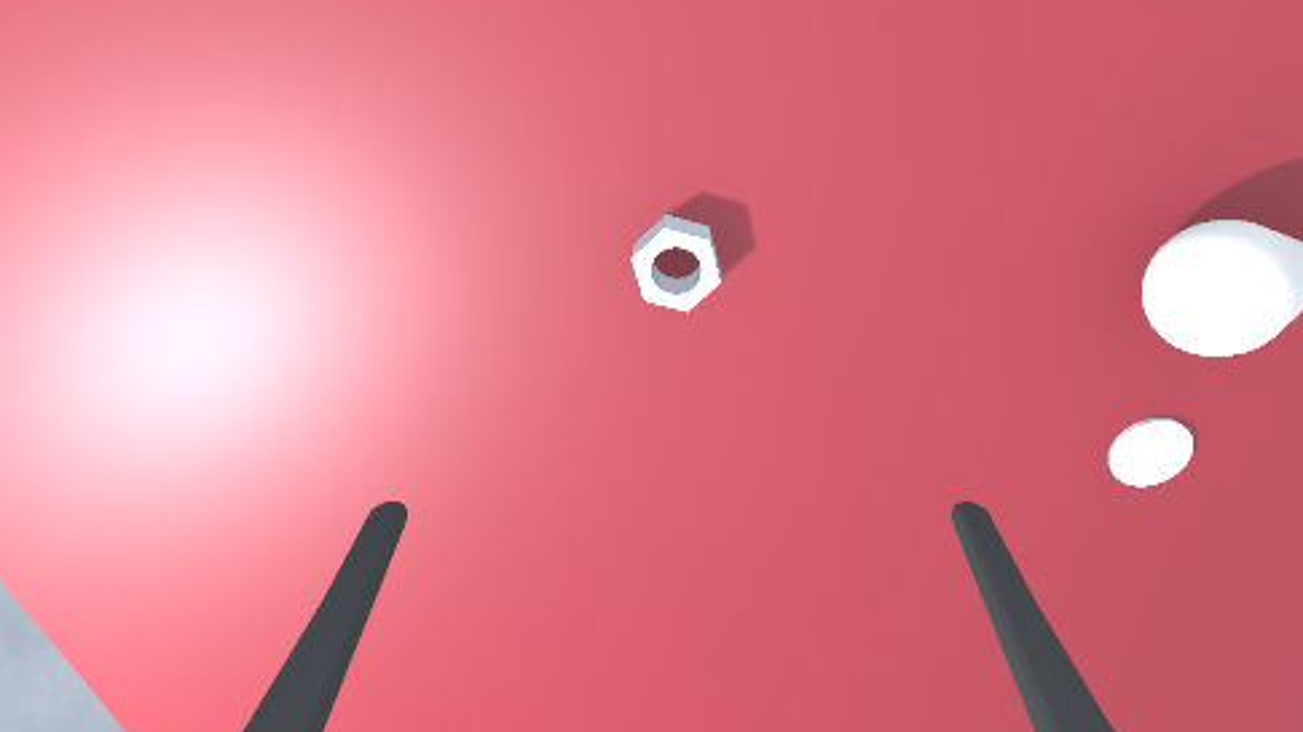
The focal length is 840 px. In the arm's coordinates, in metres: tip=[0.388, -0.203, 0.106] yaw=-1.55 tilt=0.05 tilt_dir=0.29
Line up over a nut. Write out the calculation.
Nut: at (663, 282)
Going straight down, the gripper lands at: (685, 242)
Offset right in the picture ≈ -0.005 m
Offset up in the picture ≈ -0.009 m
Picture right, in the arm's axes = (cos(yaw), sin(yaw)) = (cos(-1.55), sin(-1.55)) = (0.021, -1.000)
Picture up, in the arm's axes = (-sin(yaw), cos(yaw)) = (1.000, 0.021)
Move = offset right × picture right + offset up × picture up = -0.005 × (0.021, -1.000) + (-0.009) × (1.000, 0.021) = (-0.009, 0.005) m
New position = tip + move = (0.388, -0.203) + (-0.009, 0.005) = (0.379, -0.198) m
Distance to move = √((-0.009)² + 0.005²) = 0.010 m
Already lined up (within 0.02 m)? 0.010 < 0.02, so yes
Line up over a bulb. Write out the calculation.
Bulb: at (1245, 282)
Going straight down, the gripper lands at: (685, 242)
Offset right in the picture ≈ 0.121 m
Offset up in the picture ≈ 0.002 m
Picture right, in the arm's axes = (cos(yaw), sin(yaw)) = (cos(-1.55), sin(-1.55)) = (0.021, -1.000)
Picture up, in the arm's axes = (-sin(yaw), cos(yaw)) = (1.000, 0.021)
Move = offset right × picture right + offset up × picture up = 0.121 × (0.021, -1.000) + 0.002 × (1.000, 0.021) = (0.005, -0.121) m
New position = tip + move = (0.388, -0.203) + (0.005, -0.121) = (0.393, -0.324) m
Distance to move = √(0.005² + (-0.121)²) = 0.121 m
Already lined up (within 0.02 m)? 0.121 ≥ 0.02, so no
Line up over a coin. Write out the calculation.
Coin: at (1151, 451)
Going straight down, the gripper lands at: (685, 242)
Offset right in the picture ≈ 0.133 m
Offset up in the picture ≈ -0.061 m
Picture right, in the arm's axes = (cos(yaw), sin(yaw)) = (cos(-1.55), sin(-1.55)) = (0.021, -1.000)
Picture up, in the arm's axes = (-sin(yaw), cos(yaw)) = (1.000, 0.021)
Move = offset right × picture right + offset up × picture up = 0.133 × (0.021, -1.000) + (-0.061) × (1.000, 0.021) = (-0.058, -0.134) m
New position = tip + move = (0.388, -0.203) + (-0.058, -0.134) = (0.330, -0.337) m
Distance to move = √((-0.058)² + (-0.134)²) = 0.146 m
Already lined up (within 0.02 m)? 0.146 ≥ 0.02, so no
